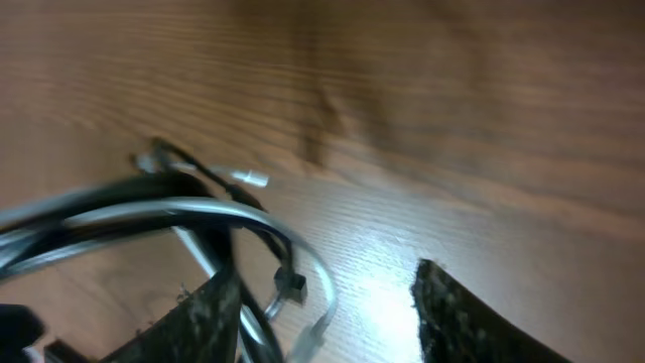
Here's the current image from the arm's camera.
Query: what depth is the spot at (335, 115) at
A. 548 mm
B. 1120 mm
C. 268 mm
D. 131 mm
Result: C
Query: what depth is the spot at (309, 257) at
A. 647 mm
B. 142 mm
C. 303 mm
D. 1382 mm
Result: C
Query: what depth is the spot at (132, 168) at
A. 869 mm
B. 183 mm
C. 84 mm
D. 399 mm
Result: D
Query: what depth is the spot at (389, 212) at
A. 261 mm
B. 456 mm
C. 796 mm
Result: A
